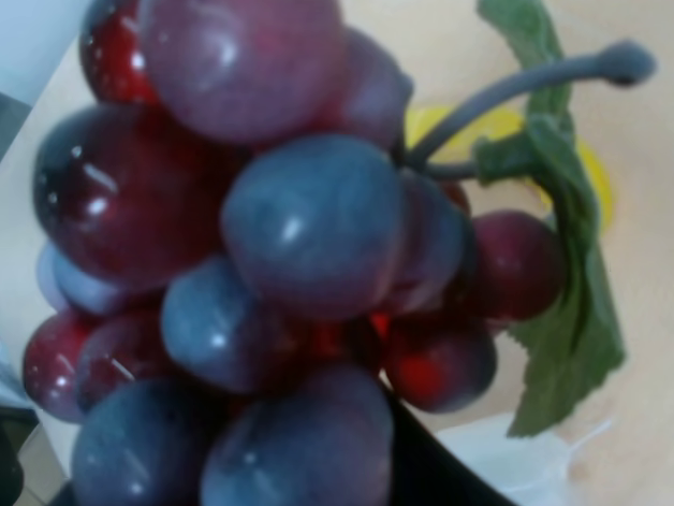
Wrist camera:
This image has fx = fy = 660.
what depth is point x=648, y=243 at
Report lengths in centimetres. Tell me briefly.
Depth: 30.9 cm.
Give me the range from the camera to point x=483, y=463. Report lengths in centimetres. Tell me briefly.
Around 30.5 cm.
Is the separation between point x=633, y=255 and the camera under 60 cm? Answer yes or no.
yes
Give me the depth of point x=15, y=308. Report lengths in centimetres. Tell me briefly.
Roughly 63.8 cm.
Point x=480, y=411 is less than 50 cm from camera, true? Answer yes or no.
yes
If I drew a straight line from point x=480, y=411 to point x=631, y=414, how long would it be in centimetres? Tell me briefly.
~6.9 cm
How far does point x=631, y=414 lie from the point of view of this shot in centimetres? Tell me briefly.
Looks like 30.1 cm.
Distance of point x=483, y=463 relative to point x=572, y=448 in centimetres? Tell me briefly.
Close to 4.0 cm.
